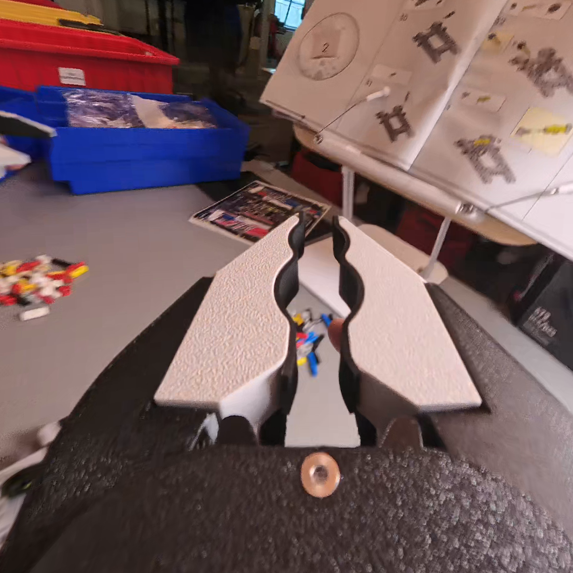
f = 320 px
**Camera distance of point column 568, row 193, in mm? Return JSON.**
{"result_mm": 243}

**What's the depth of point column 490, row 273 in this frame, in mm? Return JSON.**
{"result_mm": 477}

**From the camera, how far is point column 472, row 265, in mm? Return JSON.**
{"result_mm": 513}

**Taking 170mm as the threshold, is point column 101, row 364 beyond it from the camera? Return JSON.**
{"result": true}

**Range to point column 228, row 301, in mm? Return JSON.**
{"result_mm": 91}

